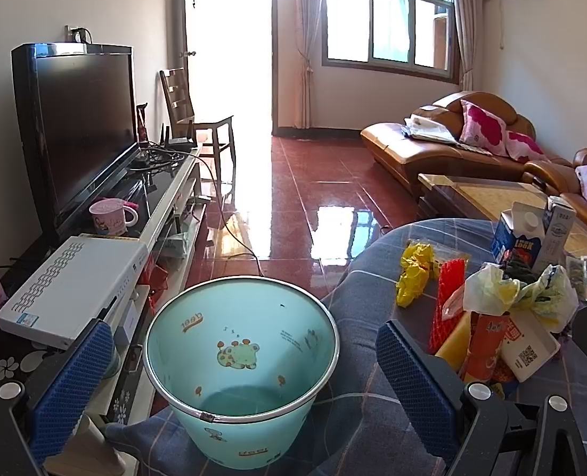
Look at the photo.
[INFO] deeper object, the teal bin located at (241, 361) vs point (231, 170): point (231, 170)
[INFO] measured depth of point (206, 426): 0.9 ft
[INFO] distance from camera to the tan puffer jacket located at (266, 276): not in frame
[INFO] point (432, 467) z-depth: 0.7 ft
